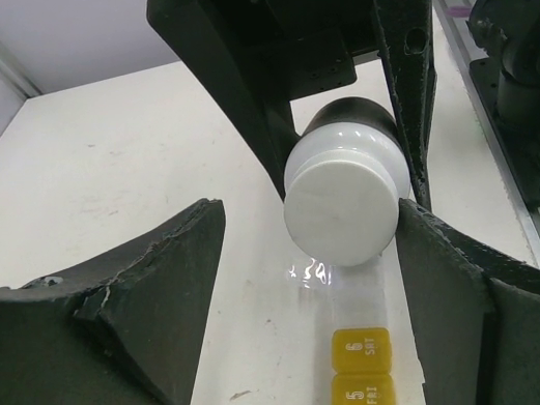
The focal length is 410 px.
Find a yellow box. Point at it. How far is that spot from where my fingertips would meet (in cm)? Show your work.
Where the fingertips would meet: at (307, 209), depth ≈ 14.9 cm
Yellow box: at (361, 350), depth ≈ 27.7 cm
Ahead = object depth - fingertip depth = 27.7 - 14.9 = 12.8 cm
Right of the fingertips ≈ 3.7 cm
Down from the fingertips ≈ 11.2 cm
Straight-line distance = √(ahead² + right² + down²) = √(12.8² + 3.7² + 11.2²) = 17.4 cm
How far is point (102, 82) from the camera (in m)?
0.675
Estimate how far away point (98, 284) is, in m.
0.072
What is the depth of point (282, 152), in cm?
17.8
